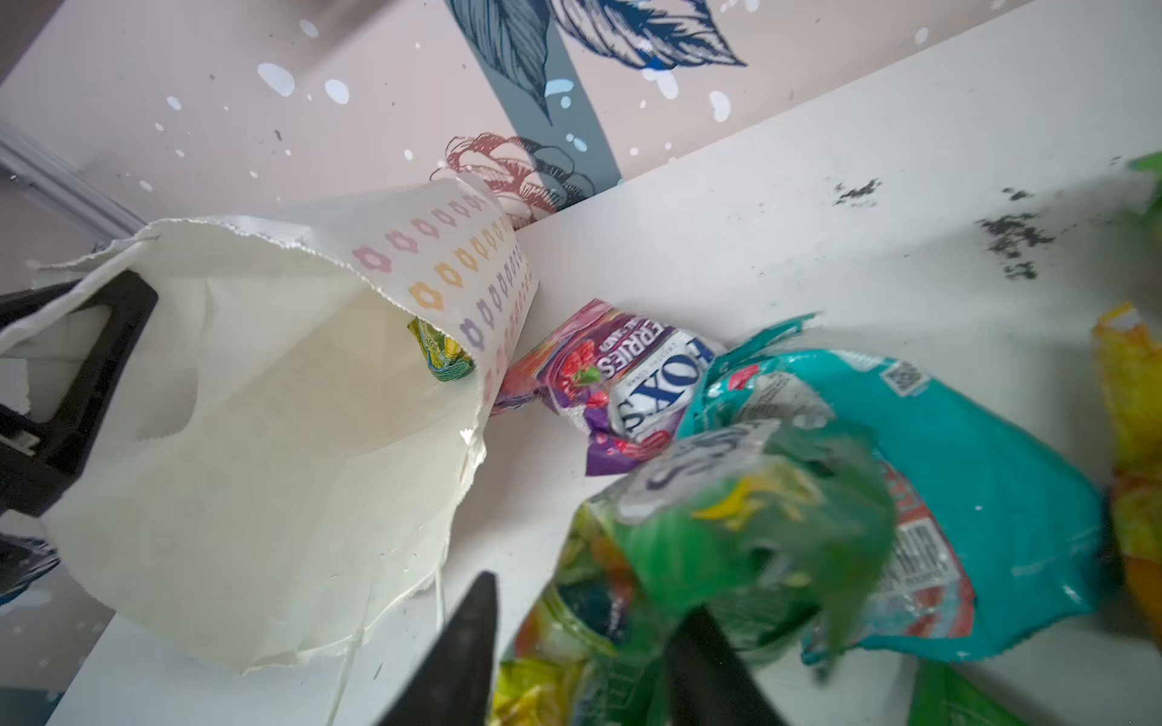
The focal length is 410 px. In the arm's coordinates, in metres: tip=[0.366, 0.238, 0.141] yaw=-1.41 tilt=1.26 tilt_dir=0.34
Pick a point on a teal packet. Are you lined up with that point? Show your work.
Teal packet: at (994, 568)
Where the gripper would land if it went straight down: (580, 591)
Error right in the image ≈ 0.101 m
Error up in the image ≈ 0.016 m
Image right, in the arm's axes = (cos(yaw), sin(yaw)) = (cos(-1.41), sin(-1.41)) = (0.160, -0.987)
Image up, in the arm's axes = (-sin(yaw), cos(yaw)) = (0.987, 0.160)
Move = error right · image right + error up · image up = 0.101 · (0.160, -0.987) + 0.016 · (0.987, 0.160) = (0.032, -0.097) m
New position = tip + move = (0.366, 0.238) + (0.032, -0.097) = (0.398, 0.141) m
Length of the move = √(0.032² + (-0.097)²) = 0.102 m
Lined up (within 0.02 m)? 0.102 ≥ 0.02, so no
